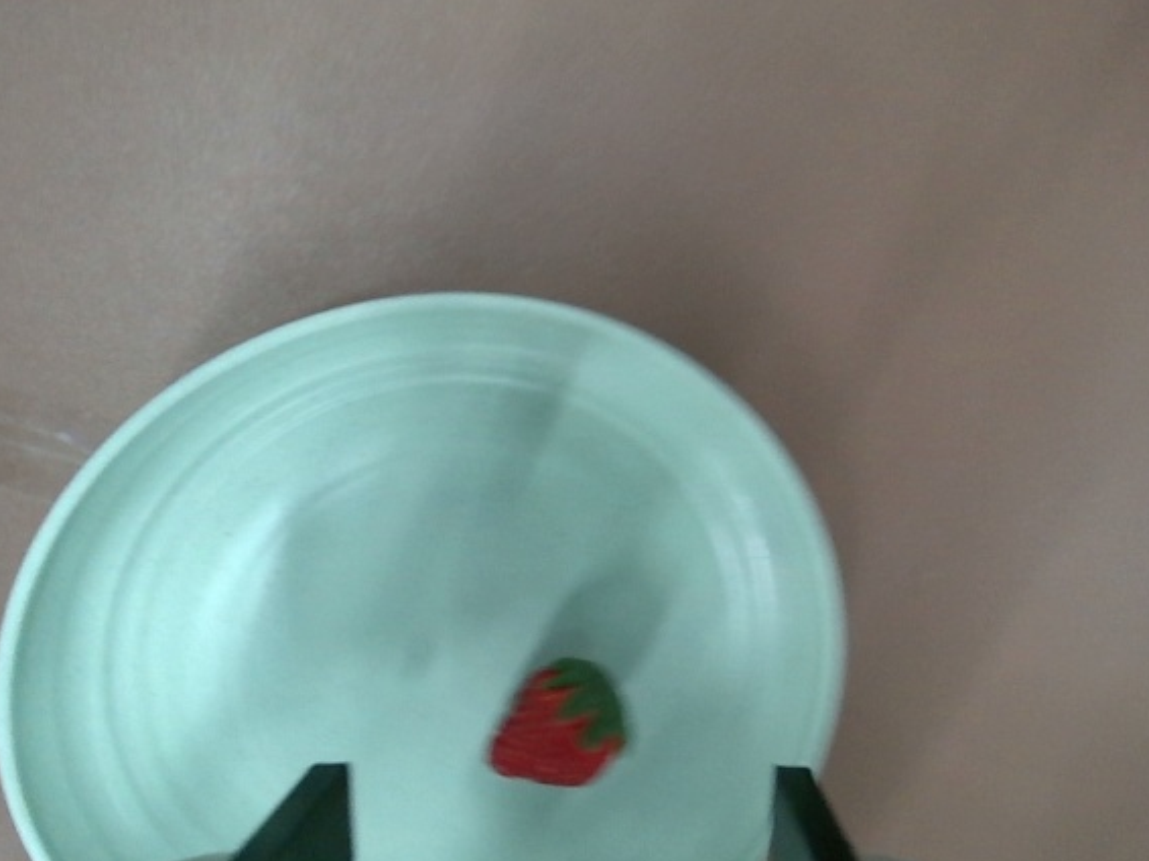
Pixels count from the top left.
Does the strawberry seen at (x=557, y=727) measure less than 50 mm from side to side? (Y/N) Y
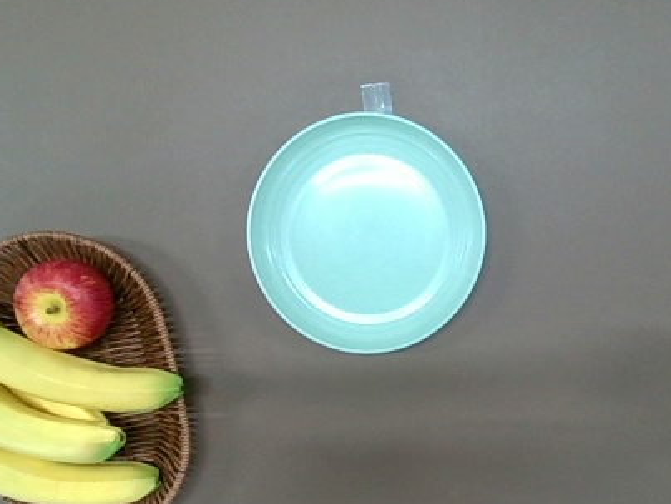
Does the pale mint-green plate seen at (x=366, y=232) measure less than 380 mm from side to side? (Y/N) Y
